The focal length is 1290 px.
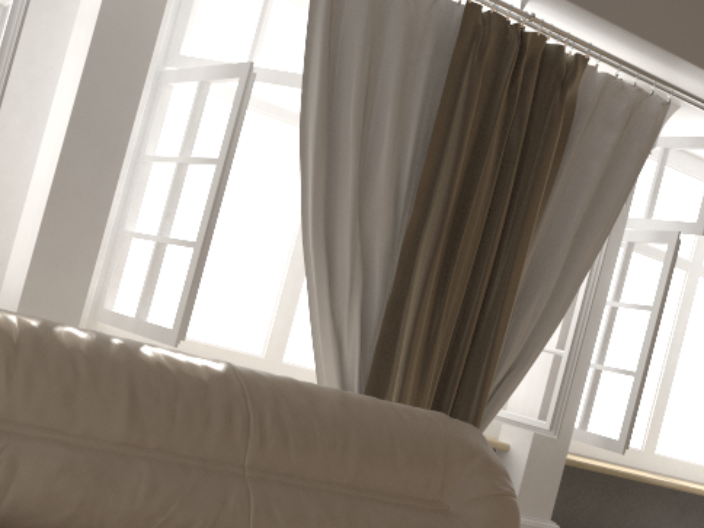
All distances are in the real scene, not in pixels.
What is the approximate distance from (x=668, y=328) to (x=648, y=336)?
1059mm

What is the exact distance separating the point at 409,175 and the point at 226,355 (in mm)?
1119

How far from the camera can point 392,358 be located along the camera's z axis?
4.15 meters

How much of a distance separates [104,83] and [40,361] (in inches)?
54.4

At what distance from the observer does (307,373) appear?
5.03 meters

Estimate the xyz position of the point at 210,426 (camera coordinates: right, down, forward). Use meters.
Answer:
(-0.34, 0.39, 3.06)

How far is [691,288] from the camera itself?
6096mm

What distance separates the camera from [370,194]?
4.15 metres

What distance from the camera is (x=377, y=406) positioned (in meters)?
3.47

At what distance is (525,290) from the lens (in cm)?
455

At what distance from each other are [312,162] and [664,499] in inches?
114

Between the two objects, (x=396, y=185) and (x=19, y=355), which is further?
(x=396, y=185)

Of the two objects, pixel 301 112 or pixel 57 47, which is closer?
pixel 301 112

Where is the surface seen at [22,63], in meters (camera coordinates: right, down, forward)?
(-1.07, -0.65, 4.25)

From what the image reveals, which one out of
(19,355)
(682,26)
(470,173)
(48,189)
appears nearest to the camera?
(19,355)

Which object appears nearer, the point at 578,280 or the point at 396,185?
the point at 396,185

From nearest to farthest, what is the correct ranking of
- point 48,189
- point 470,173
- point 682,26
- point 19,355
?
point 19,355 → point 48,189 → point 470,173 → point 682,26

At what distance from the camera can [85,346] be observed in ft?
9.82

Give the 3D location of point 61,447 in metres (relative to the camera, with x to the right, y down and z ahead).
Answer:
(-0.63, 0.40, 2.82)

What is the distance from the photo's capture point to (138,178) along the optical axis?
14.9 feet

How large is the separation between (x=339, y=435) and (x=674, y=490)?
3196 mm

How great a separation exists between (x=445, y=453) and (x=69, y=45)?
1.79 metres

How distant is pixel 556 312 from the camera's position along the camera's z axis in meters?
4.58
